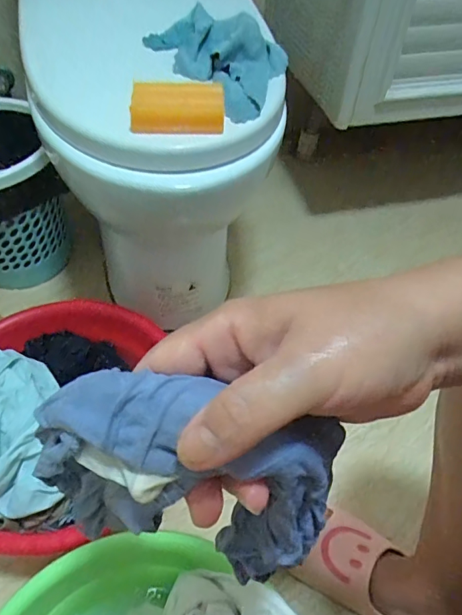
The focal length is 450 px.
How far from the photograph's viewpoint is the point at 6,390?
21.18 inches

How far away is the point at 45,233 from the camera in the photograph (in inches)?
32.48

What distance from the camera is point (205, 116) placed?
1.606ft

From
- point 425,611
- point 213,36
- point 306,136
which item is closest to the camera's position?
point 425,611

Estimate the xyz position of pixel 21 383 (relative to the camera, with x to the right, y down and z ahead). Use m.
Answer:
(-0.264, 0.097, 0.557)

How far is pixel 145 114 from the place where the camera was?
1.599ft

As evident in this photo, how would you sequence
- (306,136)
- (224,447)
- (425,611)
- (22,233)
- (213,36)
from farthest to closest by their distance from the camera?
(306,136), (22,233), (213,36), (425,611), (224,447)

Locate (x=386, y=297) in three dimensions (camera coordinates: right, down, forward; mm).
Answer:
(63, -4, 188)

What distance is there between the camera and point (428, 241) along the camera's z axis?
125.1 centimetres

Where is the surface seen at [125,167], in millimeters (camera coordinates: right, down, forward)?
(-116, -154, 500)

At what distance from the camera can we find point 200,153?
502 mm

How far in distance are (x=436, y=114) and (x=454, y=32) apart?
0.144 metres

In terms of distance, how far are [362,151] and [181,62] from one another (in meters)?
0.808

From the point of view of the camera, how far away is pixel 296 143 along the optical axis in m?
1.268

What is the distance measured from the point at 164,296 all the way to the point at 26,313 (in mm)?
226

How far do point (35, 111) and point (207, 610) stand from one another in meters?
0.612

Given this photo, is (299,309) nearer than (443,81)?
Yes

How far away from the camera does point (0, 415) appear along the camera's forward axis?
0.528m

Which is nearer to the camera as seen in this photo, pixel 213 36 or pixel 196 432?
pixel 196 432

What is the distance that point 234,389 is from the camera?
0.553ft

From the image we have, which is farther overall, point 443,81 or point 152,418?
point 443,81

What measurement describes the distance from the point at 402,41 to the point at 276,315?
2.341 feet

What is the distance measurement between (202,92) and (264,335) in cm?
39.1
